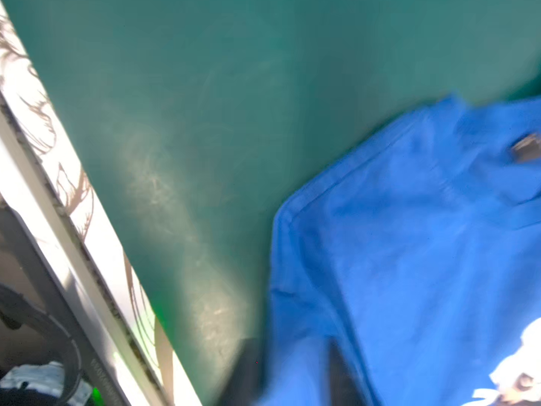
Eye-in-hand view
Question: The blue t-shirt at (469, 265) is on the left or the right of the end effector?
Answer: right

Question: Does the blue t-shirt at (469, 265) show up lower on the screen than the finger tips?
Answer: no

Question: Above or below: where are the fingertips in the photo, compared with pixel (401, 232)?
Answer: below

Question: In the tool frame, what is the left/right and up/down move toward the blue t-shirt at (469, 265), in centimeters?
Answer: right by 11.6 centimeters, down by 2.8 centimeters

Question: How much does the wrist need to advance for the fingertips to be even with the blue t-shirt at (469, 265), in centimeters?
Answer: about 6.1 centimeters

